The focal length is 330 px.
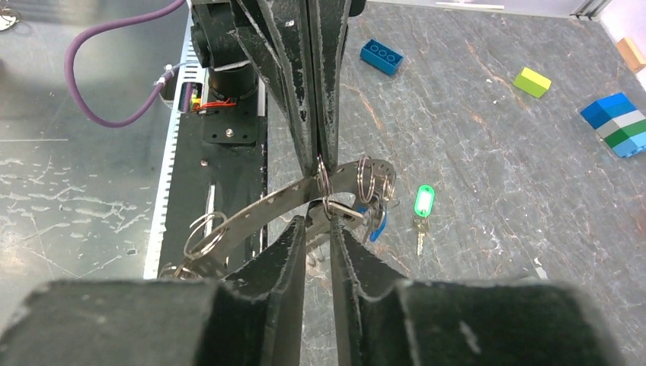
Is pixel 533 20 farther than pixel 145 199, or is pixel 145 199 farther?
pixel 533 20

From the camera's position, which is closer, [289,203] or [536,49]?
[289,203]

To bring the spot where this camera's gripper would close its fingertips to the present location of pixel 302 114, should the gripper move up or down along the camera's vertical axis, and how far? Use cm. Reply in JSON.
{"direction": "up", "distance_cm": 4.0}

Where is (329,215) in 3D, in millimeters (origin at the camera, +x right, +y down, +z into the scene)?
(4, 14, 147)

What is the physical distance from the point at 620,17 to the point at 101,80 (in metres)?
0.990

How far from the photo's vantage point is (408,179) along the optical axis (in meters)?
0.457

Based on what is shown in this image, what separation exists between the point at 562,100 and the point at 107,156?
0.719 m

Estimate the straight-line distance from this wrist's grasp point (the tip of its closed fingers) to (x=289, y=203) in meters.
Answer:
0.015

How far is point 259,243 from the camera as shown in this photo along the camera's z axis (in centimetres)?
39.1

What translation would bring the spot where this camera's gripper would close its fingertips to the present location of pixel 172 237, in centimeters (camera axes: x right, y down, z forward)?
(-16.9, 4.5, 22.7)

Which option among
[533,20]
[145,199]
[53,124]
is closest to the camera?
[145,199]

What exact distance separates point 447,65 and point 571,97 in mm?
230

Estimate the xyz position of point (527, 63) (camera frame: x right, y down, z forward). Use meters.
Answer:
(0.382, -0.223, 0.604)

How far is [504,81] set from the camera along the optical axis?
1.882 ft

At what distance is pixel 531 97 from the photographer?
0.566 m

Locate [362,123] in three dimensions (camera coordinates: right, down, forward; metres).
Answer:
(0.062, -0.091, 0.491)

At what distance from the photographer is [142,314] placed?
0.032 meters

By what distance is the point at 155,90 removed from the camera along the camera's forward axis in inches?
17.67

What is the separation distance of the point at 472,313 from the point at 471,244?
1.442ft

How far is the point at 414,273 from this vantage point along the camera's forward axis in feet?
1.311

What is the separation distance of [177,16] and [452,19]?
1.638ft

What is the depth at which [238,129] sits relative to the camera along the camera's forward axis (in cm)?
44.6

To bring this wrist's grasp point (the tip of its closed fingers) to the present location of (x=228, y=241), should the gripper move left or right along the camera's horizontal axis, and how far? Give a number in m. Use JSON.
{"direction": "left", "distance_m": 0.044}

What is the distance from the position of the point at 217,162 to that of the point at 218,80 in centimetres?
10.8

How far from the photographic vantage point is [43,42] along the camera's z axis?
1.553 feet

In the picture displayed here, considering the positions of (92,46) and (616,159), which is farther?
(616,159)

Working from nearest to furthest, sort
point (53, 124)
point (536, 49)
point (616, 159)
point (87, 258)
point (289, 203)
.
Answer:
1. point (289, 203)
2. point (87, 258)
3. point (53, 124)
4. point (616, 159)
5. point (536, 49)
